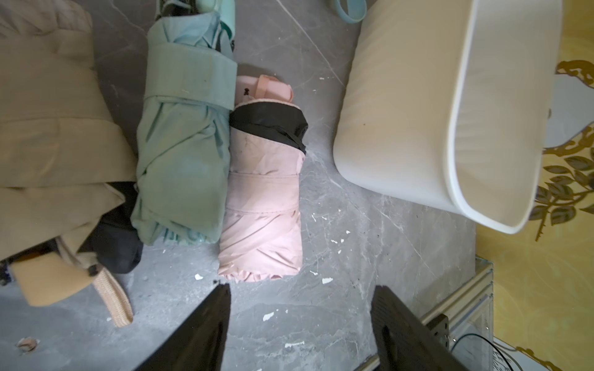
To point right at the mint umbrella at x=182, y=154, I need to shift 6.7 cm left and 4.6 cm up.
The camera's distance to the mint umbrella at x=182, y=154 comes out to 12.0 cm.
Along the tool axis, the pink umbrella at x=264, y=205 sits beyond the tool tip by 7.2 cm.
Measured left/right from the fingertips, the pink umbrella at x=264, y=205 sits 2.6 cm left.
